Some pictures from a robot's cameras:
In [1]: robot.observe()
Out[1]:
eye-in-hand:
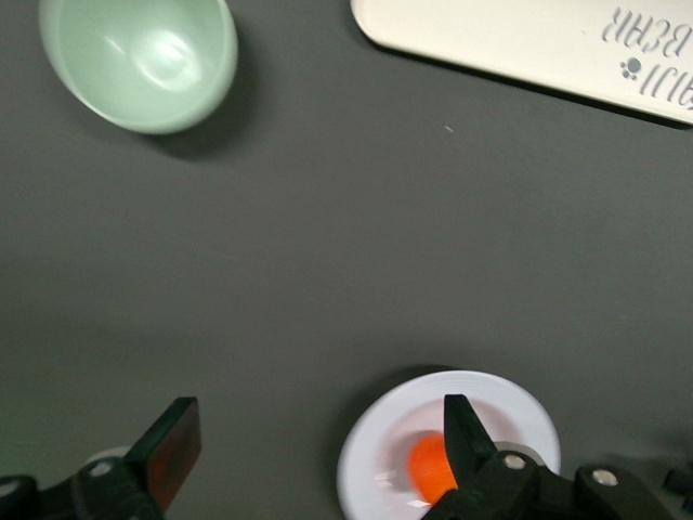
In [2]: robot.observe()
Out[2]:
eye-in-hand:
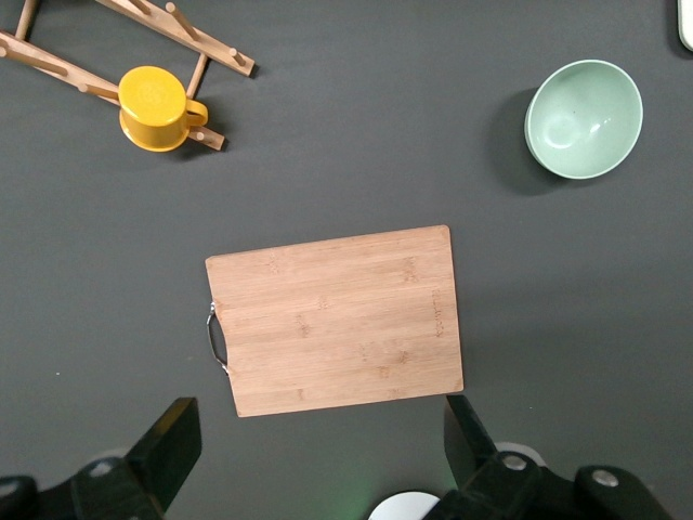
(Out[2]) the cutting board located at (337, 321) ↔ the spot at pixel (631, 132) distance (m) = 0.435
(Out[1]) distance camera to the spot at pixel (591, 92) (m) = 0.382
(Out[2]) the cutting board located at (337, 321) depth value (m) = 0.581
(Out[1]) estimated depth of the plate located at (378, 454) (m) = 0.416
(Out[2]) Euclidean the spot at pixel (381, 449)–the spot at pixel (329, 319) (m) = 0.220
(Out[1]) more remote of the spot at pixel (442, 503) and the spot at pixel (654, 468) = spot at pixel (654, 468)
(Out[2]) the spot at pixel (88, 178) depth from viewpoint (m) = 0.558
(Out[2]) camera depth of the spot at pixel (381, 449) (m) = 0.627
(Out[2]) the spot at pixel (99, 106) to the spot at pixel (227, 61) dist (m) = 0.186
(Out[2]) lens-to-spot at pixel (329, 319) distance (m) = 0.581
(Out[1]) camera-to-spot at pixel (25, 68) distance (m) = 0.360
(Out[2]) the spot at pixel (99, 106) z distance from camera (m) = 0.541
